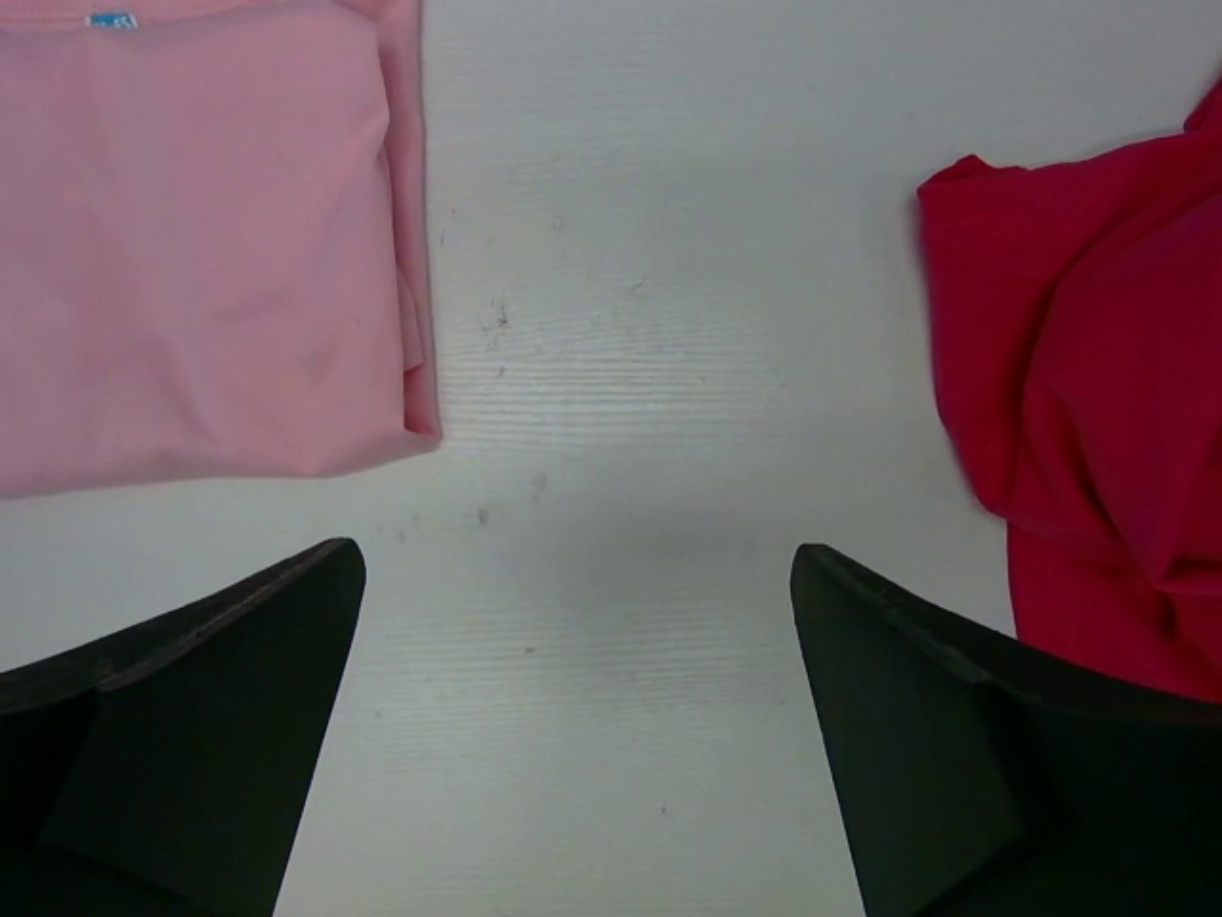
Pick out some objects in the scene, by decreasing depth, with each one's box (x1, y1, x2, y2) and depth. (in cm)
1. folded pink cloth: [0, 0, 439, 495]; 30.5 cm
2. crumpled red cloth: [918, 82, 1222, 701]; 26.7 cm

